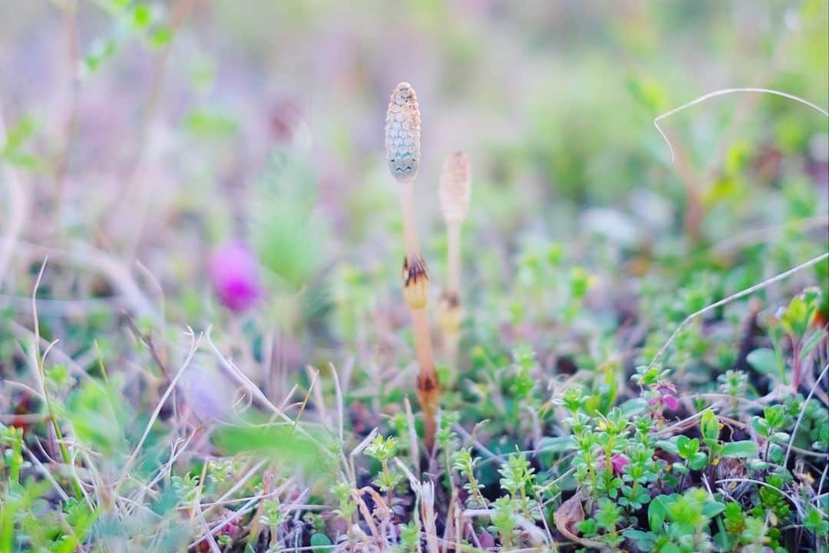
the horsetail spore cone at (413, 259) real-world length: 0.099 metres.
the small spore cone at (403, 133) longest dimension: 0.025 metres.
the green leaf at (275, 445) grasp width: 0.009 metres.
the horsetail spore cone at (413, 259) distance from viewpoint: 0.313 metres.
true width of the small spore cone at (403, 133): 0.009 metres.
the green leaf at (275, 445) depth value: 0.263 metres.
